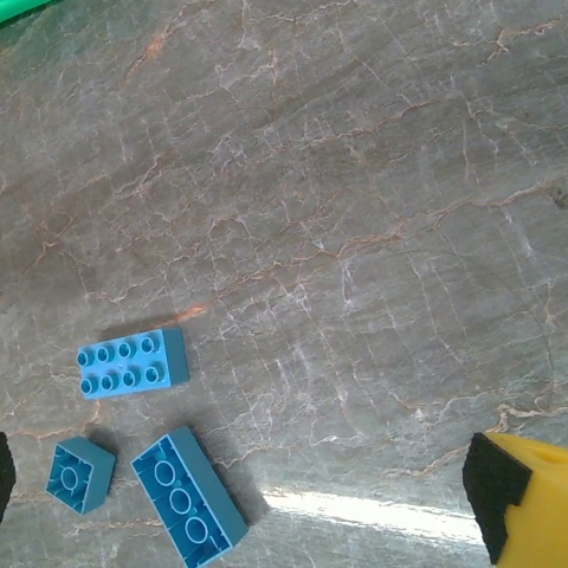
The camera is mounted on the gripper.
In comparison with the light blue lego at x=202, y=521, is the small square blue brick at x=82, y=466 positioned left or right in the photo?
left
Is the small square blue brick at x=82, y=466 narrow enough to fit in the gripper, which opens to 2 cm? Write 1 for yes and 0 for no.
0
